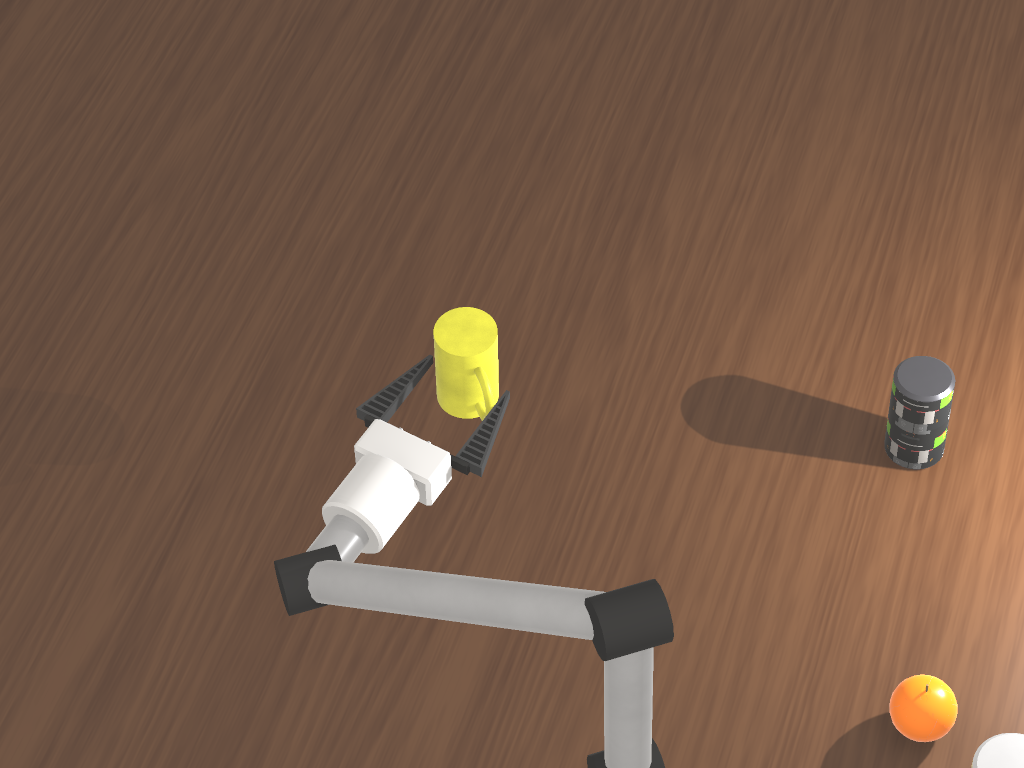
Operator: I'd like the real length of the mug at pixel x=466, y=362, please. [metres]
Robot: ~0.12 m
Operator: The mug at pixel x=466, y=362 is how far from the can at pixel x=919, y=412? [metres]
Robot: ~0.49 m
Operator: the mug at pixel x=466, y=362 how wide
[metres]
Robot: ~0.07 m
